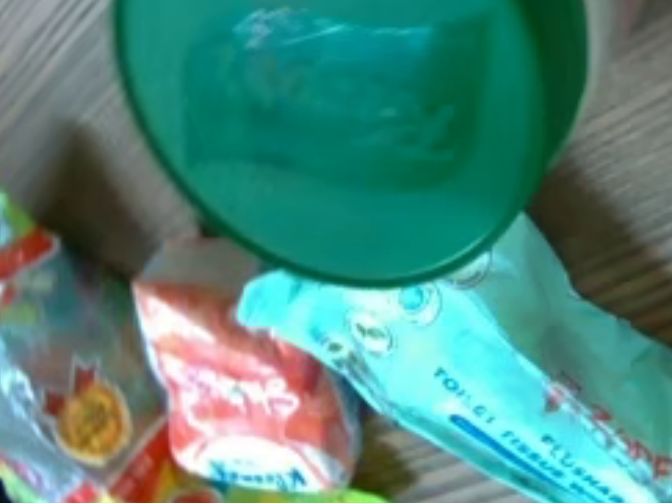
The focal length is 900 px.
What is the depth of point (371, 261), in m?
0.135
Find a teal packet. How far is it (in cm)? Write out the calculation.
Pixel: (598, 421)
Endpoints: (450, 453), (571, 287)
Span in pixels = sqrt((571 - 450)^2 + (453 - 287)^2) = 205 px
True span ≈ 5.0 cm
Distance = focal length * true span / span in pixels = 900 * 5.0 / 205 = 22.0 cm
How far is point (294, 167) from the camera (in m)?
0.132
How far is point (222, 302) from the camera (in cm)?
24.0
